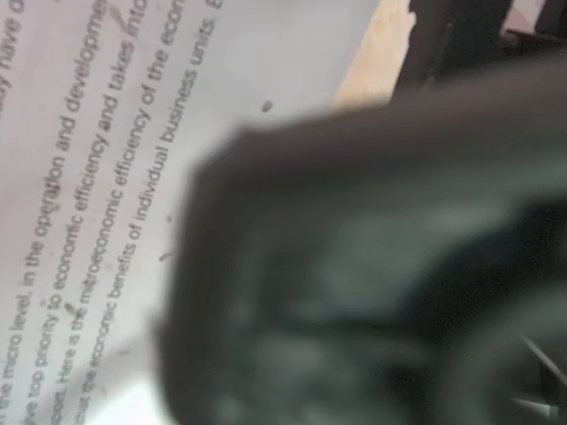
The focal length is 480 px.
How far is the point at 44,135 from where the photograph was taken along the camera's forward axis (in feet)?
0.28

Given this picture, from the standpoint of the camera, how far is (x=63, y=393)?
0.344 ft

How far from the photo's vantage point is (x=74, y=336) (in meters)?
0.10

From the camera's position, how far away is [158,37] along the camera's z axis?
0.09 m

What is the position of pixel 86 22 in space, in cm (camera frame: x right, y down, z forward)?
(-3.5, -3.2, 8.1)

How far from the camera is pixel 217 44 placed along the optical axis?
0.09m

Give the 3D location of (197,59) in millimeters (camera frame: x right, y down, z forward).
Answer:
(-17, -28, 92)

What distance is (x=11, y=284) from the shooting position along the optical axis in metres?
0.09

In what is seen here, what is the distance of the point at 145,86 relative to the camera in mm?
91

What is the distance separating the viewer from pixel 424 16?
11.0 cm

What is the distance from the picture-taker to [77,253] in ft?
0.33

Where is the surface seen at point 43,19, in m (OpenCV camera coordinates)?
(-0.042, -0.031, 0.076)
